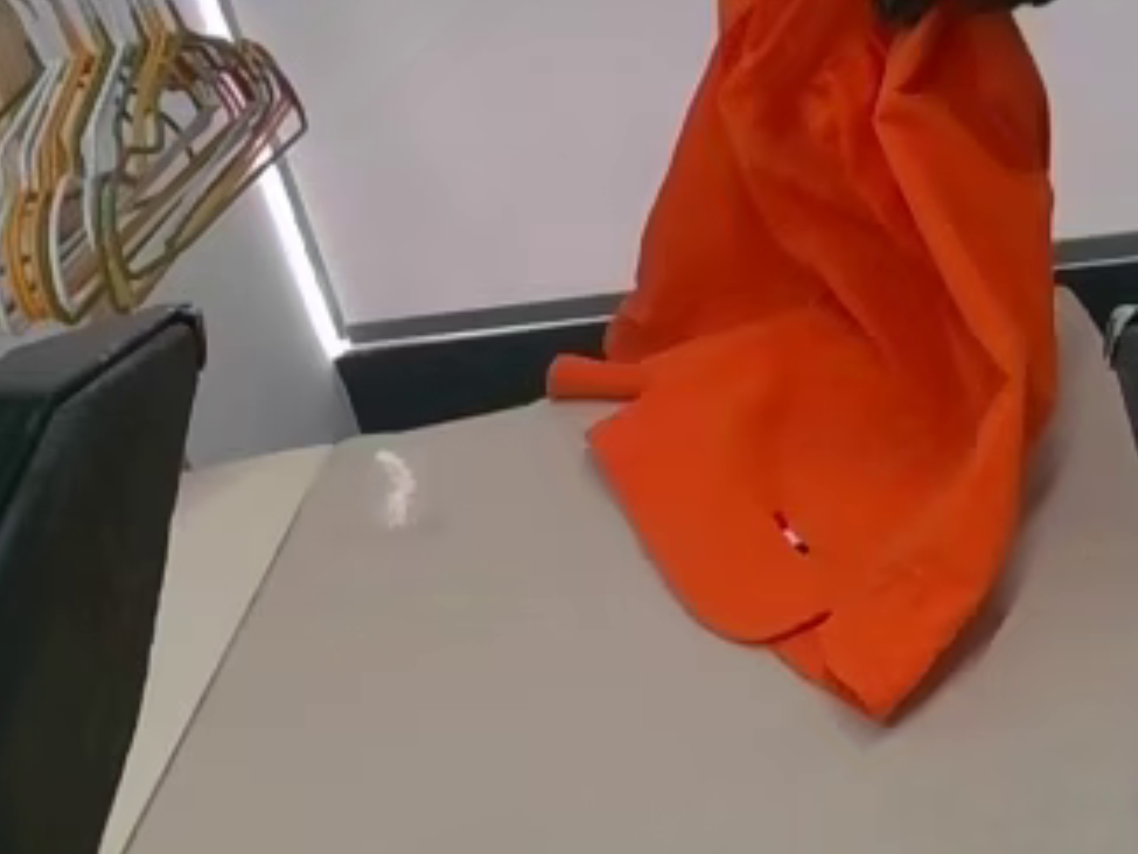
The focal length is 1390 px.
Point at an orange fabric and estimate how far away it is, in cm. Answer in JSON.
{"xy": [828, 365], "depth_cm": 60.4}
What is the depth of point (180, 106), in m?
0.76
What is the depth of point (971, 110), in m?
0.52
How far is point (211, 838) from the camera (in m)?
0.46
